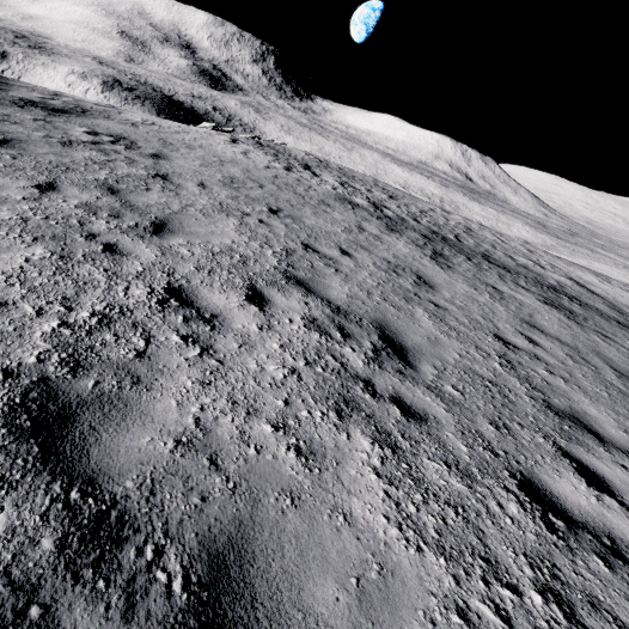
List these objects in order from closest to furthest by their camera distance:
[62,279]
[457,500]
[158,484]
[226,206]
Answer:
[158,484] → [457,500] → [62,279] → [226,206]

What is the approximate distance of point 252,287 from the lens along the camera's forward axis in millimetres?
5281

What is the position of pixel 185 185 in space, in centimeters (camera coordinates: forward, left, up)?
(893, 313, 313)

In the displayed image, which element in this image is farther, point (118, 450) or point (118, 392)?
point (118, 392)

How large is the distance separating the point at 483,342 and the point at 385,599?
206 inches

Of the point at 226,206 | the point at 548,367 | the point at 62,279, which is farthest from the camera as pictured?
the point at 226,206

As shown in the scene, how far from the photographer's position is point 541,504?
11.5ft

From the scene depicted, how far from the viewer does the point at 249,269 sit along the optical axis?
228 inches

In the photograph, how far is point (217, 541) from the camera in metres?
2.15

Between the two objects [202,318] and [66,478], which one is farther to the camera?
[202,318]

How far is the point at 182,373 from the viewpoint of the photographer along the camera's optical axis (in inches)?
129

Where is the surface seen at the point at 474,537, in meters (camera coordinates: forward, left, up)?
(2.89, -1.13, -1.58)

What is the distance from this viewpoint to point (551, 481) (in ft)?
12.7

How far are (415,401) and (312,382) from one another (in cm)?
118

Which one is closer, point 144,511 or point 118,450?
point 144,511

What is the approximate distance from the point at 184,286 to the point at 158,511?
9.76 feet

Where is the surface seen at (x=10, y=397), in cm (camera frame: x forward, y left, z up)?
(241, 200, -54)

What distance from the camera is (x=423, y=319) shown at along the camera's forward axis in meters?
6.63

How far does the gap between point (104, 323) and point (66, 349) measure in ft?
1.70

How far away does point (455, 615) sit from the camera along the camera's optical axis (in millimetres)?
2338

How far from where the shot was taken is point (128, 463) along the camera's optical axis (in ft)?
7.69

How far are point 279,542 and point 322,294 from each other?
3996 mm

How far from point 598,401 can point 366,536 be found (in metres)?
5.35
